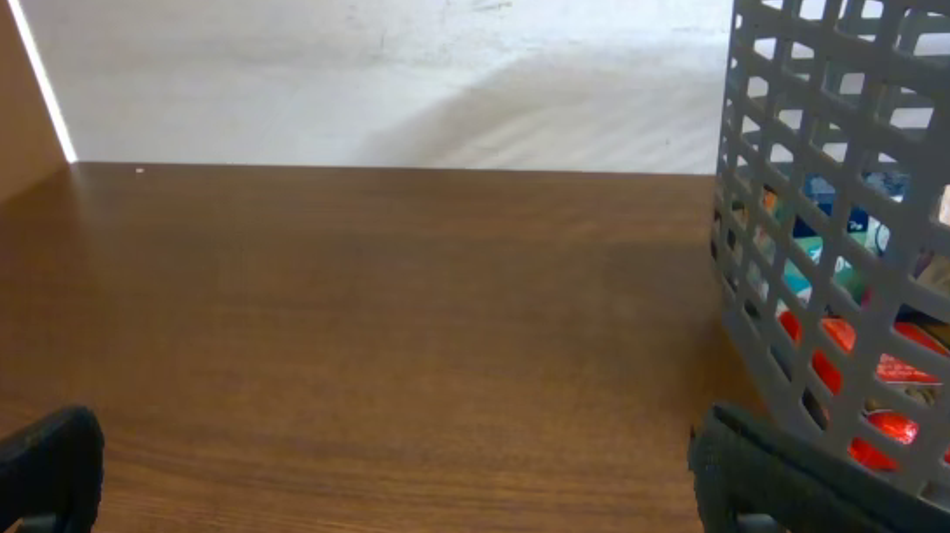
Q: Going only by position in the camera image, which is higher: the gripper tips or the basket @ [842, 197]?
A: The basket @ [842, 197].
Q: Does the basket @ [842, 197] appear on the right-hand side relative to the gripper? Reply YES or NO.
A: YES.
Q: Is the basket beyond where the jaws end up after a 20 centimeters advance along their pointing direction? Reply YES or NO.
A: NO.
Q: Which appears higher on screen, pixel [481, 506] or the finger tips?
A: The finger tips.
